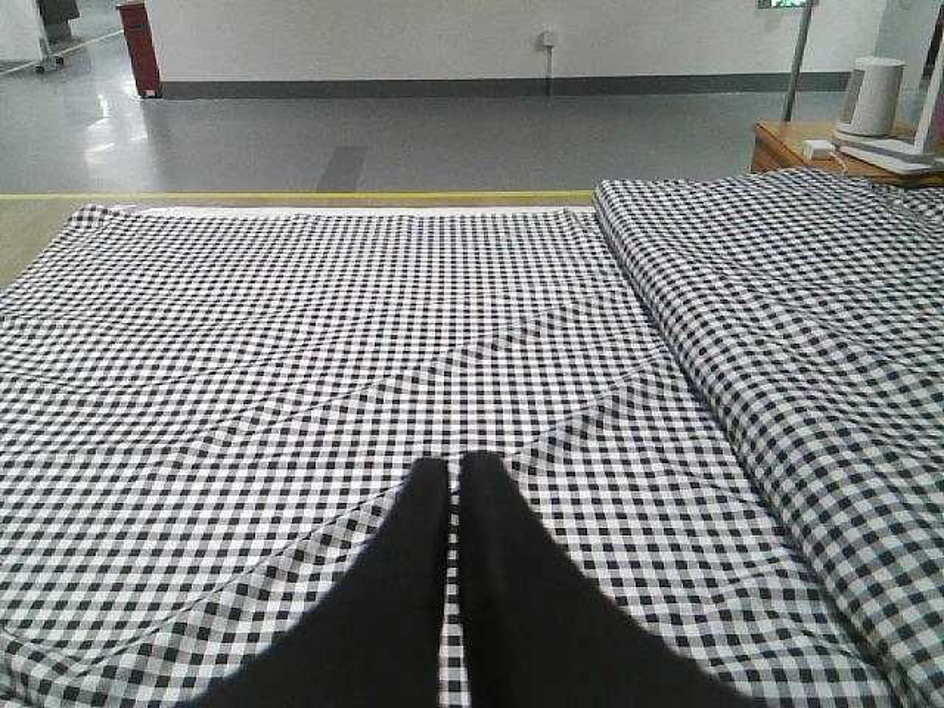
1. Quick question, how long is the white cylinder (feet)?
around 0.6 ft
2. What distance is the white cylinder from the camera at (feet)?
around 5.9 ft
